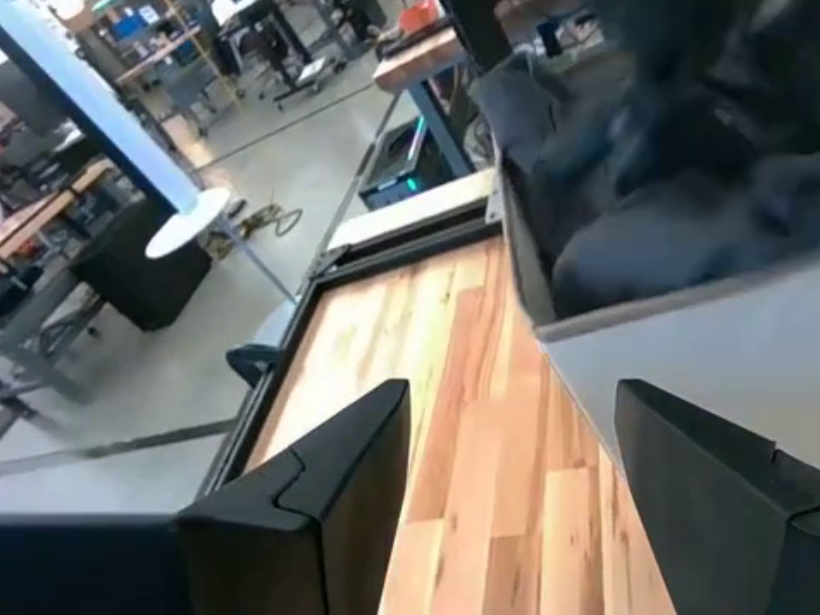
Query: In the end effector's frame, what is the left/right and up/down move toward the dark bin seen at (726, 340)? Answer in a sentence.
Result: Go 0.098 m to the right and 0.037 m down.
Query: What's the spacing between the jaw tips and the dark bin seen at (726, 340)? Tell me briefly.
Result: 0.160 m, roughly.
